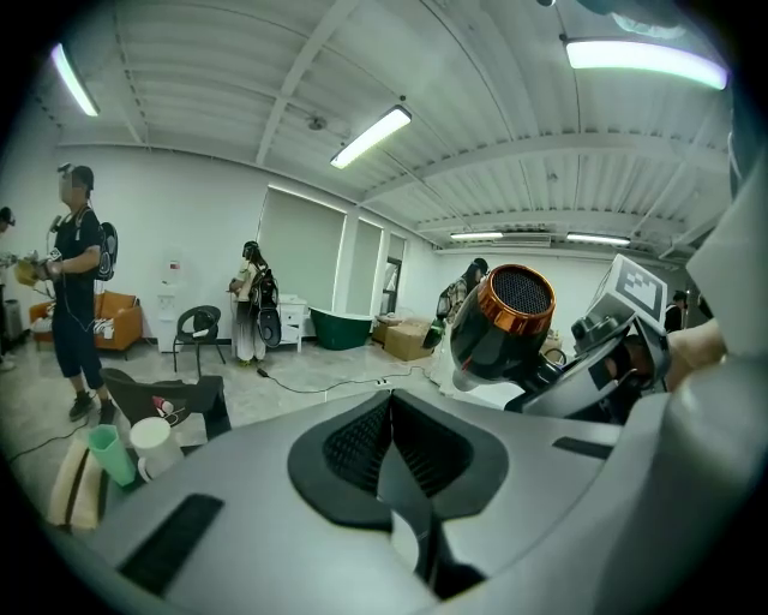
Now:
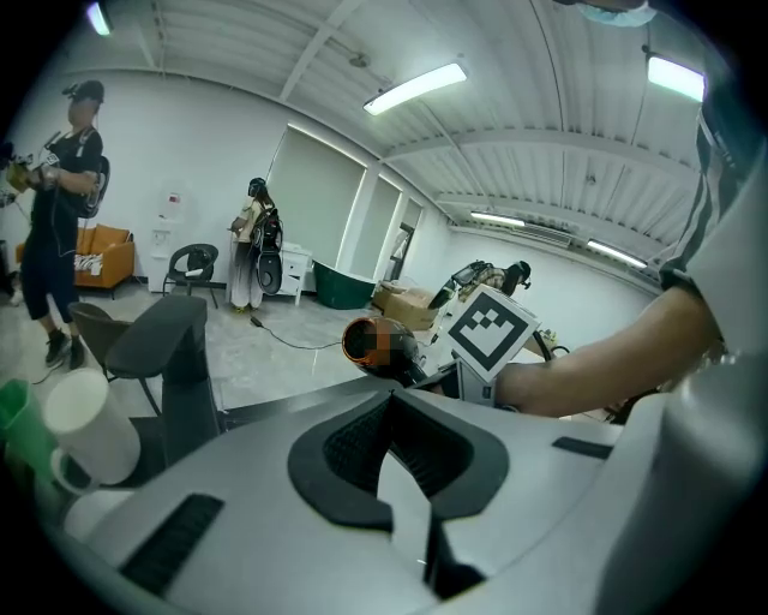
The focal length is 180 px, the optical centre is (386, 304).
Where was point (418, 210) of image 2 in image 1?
[401, 243]
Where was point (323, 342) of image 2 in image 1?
[327, 385]
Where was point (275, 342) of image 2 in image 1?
[281, 390]
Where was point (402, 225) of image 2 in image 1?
[389, 259]
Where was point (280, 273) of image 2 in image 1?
[279, 325]
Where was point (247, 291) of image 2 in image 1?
[251, 345]
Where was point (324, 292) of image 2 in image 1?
[324, 335]
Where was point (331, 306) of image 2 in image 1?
[332, 348]
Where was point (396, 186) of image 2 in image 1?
[377, 225]
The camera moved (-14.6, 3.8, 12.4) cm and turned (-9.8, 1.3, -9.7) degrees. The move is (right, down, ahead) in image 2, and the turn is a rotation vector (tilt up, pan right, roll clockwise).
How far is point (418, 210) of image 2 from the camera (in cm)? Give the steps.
In image 1: (401, 243)
Lens distortion: small
With the camera's turn undone = (401, 243) rotated by (9.8, -1.3, 9.7) degrees = (411, 210)
Disparity in x = 411 - 418 = -7 px, too small to triangulate
Estimated depth ~ 409.4 cm
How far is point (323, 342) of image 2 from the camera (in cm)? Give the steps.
In image 1: (327, 385)
Lens distortion: small
With the camera's turn undone = (327, 385) rotated by (9.8, -1.3, 9.7) degrees = (316, 340)
Disparity in x = 316 - 323 = -7 px, too small to triangulate
Estimated depth ~ 178.7 cm
